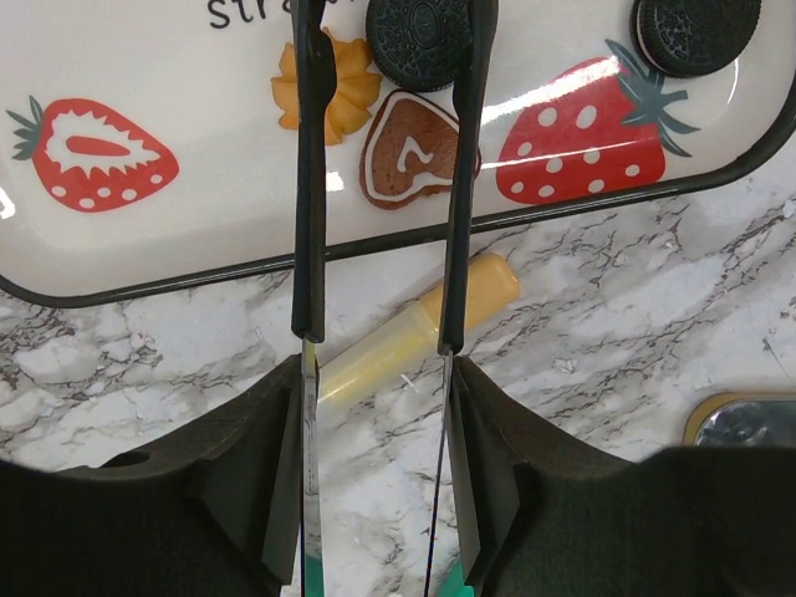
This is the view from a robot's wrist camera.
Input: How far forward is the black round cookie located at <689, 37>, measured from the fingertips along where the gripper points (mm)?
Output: 117
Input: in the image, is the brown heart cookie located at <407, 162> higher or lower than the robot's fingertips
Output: Higher.
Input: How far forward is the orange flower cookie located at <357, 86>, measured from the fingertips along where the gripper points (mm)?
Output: 109
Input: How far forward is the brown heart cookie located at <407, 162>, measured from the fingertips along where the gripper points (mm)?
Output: 89
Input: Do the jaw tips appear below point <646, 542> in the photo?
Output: Nope.
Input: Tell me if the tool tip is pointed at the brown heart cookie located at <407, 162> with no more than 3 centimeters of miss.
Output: Yep.
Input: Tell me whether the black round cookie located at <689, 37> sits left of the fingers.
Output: Nope.
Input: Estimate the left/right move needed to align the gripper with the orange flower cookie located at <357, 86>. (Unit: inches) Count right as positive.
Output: -0.4
